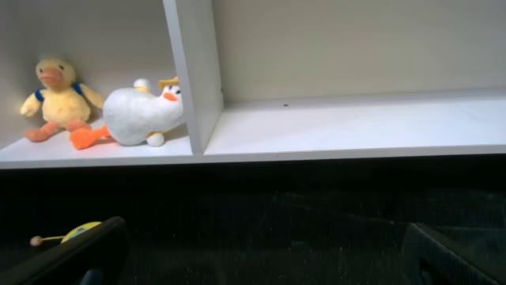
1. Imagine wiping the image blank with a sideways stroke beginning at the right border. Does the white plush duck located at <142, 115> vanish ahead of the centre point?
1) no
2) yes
1
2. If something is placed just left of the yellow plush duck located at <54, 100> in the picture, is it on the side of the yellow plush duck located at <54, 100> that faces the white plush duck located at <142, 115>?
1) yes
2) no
2
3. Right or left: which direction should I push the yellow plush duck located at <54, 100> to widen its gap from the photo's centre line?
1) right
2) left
2
